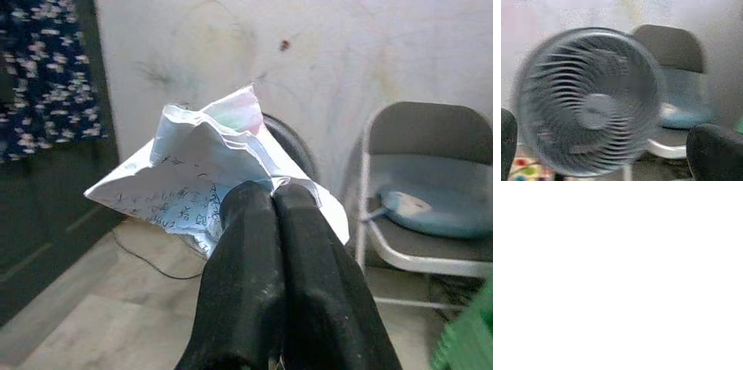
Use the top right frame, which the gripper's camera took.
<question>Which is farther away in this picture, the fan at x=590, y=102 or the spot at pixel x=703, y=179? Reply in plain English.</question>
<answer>The fan at x=590, y=102 is further away.</answer>
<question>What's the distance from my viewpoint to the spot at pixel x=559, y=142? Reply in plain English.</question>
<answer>About 18 inches.</answer>
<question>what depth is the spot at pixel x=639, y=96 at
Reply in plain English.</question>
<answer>Roughly 20 inches.</answer>
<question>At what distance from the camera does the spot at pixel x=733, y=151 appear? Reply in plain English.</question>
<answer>The depth is 3 inches.</answer>
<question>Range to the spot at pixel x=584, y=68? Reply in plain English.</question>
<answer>Approximately 18 inches.</answer>
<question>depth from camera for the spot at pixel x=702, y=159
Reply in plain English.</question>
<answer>Estimated at 4 inches.</answer>
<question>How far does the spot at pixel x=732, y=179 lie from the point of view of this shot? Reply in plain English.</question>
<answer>The spot at pixel x=732, y=179 sits about 3 inches away.</answer>
